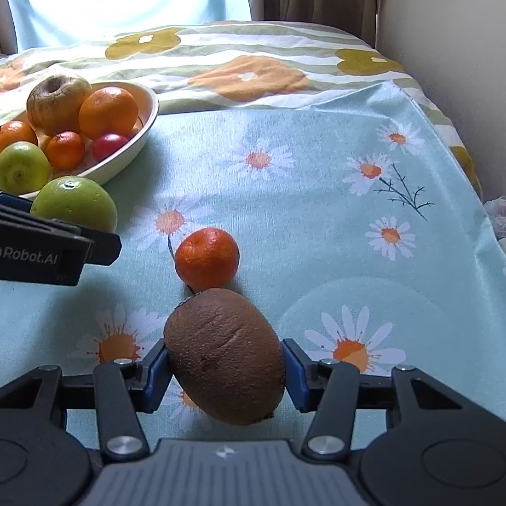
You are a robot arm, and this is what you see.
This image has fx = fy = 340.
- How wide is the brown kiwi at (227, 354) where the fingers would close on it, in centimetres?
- My estimate is 4.2cm.
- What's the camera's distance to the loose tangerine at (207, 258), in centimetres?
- About 19.2cm from the camera.
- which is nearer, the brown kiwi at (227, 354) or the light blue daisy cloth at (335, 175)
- It's the brown kiwi.
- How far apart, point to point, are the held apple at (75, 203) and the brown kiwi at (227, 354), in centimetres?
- ~11.9cm
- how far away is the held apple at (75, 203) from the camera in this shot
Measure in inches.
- About 6.9in.
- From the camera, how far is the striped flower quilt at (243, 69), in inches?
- The depth is 30.3in.
